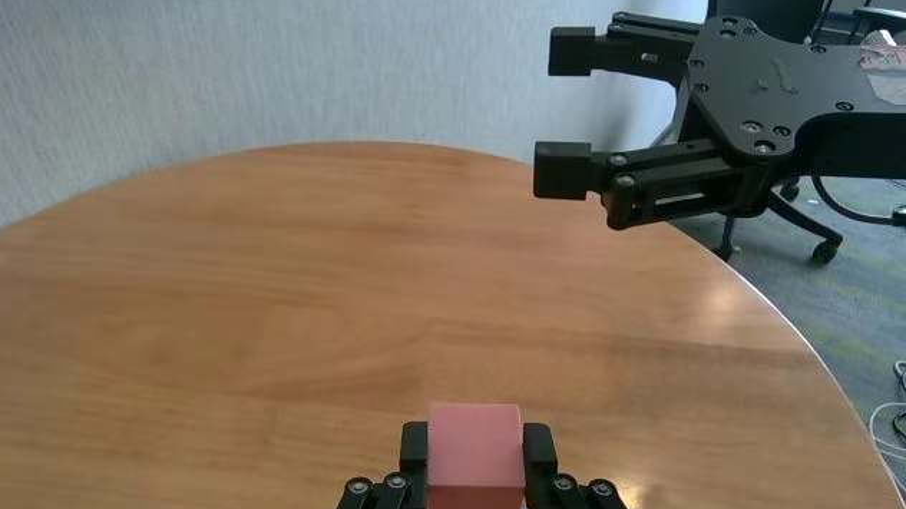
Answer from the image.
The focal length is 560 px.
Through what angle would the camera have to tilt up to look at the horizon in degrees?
about 37 deg

